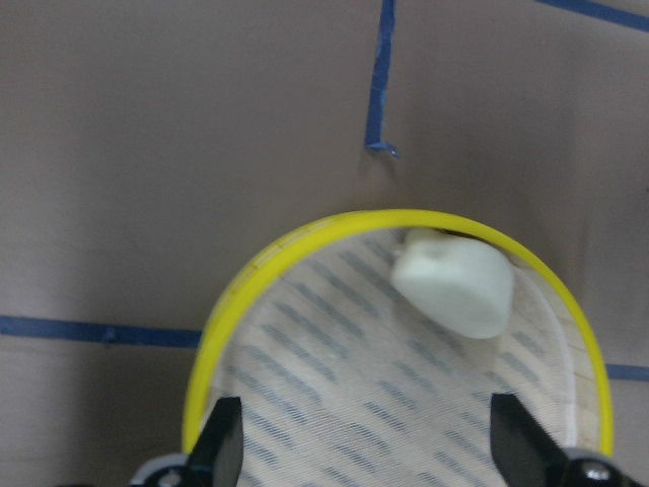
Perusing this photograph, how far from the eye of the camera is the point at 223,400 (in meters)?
0.15

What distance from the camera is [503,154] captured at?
1.036 ft

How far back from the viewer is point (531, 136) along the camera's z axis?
12.54 inches

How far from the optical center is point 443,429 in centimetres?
27.0

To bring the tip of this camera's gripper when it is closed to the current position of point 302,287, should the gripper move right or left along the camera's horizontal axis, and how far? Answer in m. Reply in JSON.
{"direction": "left", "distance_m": 0.026}

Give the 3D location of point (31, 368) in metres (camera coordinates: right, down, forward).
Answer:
(-0.175, 0.073, 0.277)

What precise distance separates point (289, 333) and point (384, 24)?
204mm

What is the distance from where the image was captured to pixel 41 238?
278mm

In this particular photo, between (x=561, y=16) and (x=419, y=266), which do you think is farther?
(x=561, y=16)

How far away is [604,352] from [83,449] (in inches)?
13.45

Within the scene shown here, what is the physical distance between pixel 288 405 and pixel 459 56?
0.24 m

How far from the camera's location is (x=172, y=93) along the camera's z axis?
28.7 centimetres

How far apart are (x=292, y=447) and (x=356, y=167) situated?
0.562ft

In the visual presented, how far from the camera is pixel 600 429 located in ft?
0.92

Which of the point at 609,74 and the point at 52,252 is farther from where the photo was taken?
the point at 609,74

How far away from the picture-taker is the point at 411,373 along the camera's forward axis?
0.889 feet

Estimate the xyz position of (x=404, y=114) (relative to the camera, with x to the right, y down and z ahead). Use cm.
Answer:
(5.0, -8.5, 30.6)

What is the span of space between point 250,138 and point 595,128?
0.774 feet

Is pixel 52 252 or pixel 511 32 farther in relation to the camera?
pixel 511 32

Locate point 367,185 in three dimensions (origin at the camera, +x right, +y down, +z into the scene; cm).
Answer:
(2.6, -3.9, 30.4)

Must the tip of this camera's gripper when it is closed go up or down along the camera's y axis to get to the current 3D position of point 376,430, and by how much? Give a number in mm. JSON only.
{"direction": "down", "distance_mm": 47}

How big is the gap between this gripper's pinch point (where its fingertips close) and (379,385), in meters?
0.11

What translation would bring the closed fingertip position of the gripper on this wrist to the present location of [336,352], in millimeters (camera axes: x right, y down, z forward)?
(-7, 3, 106)

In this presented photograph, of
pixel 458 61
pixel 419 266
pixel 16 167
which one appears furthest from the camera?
pixel 458 61

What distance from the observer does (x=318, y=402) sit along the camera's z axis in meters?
0.26

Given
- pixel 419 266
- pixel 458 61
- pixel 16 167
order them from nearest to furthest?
pixel 419 266 < pixel 16 167 < pixel 458 61

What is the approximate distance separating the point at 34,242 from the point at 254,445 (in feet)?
0.57
